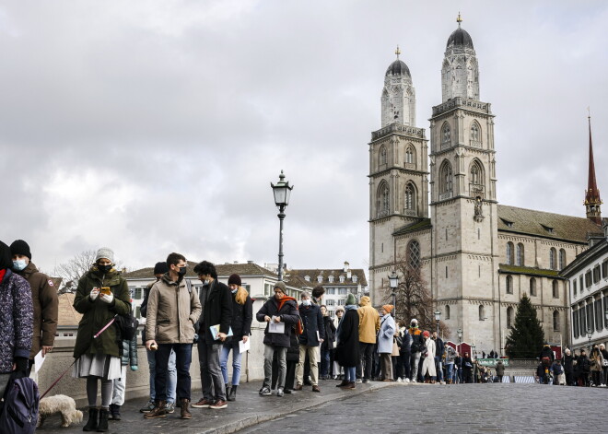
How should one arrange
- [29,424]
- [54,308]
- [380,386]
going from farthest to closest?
[380,386] → [54,308] → [29,424]

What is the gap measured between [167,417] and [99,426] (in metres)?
1.42

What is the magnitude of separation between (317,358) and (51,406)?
7.14 m

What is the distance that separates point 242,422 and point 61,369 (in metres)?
3.02

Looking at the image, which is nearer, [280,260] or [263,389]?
[263,389]

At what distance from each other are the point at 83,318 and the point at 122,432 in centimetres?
135

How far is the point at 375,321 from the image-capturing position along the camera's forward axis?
17.7 metres

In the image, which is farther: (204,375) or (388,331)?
(388,331)

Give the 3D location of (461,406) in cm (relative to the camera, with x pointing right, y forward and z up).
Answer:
(244, 1327, -293)

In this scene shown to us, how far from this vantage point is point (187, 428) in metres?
9.39

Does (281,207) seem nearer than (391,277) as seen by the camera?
Yes

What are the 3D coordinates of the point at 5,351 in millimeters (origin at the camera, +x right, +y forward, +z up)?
(-2254, 6492, -1014)

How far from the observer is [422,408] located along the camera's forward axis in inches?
509

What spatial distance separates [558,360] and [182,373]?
27.8m

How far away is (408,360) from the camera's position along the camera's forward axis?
24.3m

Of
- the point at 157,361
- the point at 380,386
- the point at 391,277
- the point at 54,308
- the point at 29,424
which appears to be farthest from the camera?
the point at 391,277

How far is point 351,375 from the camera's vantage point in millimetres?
16750

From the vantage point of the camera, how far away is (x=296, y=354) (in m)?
14.8

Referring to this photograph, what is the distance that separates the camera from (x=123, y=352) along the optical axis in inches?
439

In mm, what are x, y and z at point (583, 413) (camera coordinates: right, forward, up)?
(4029, 12406, -2828)

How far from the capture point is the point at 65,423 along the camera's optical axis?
32.1 feet

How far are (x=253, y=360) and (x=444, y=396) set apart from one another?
5653mm

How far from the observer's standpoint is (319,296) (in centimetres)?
1695
